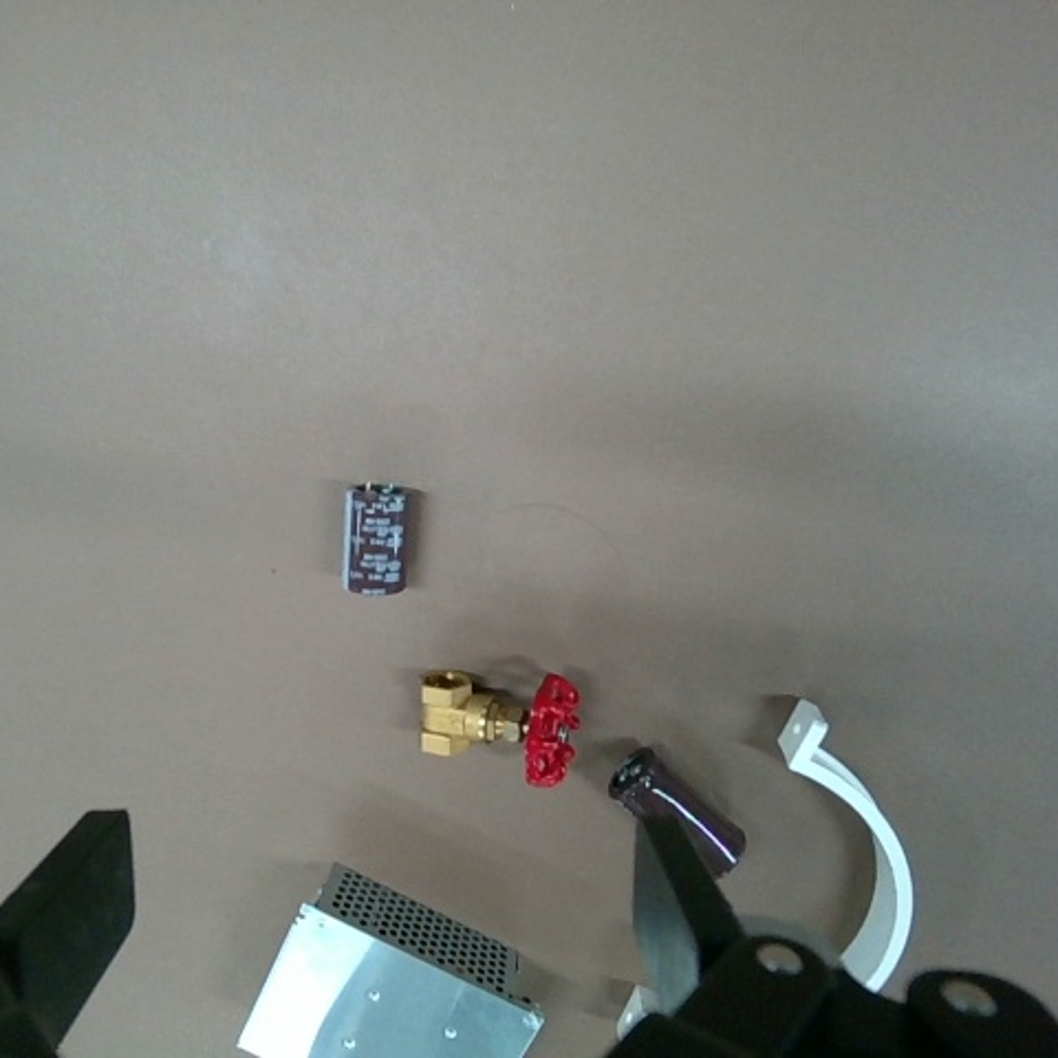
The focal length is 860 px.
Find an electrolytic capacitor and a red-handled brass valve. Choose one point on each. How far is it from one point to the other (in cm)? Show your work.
Electrolytic capacitor: pixel (378, 541), depth ≈ 38.0 cm
Red-handled brass valve: pixel (494, 724), depth ≈ 39.2 cm
Offset in the image plane ≈ 9.9 cm
Depth offset = 39.2 − 38.0 = 1.2 cm
Total distance = √(offset in the image plane² + depth offset²) = √(9.9² + 1.2²) = 10.0 cm
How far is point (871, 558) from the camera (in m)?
0.378
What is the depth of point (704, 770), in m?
0.409
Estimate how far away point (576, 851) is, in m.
0.428
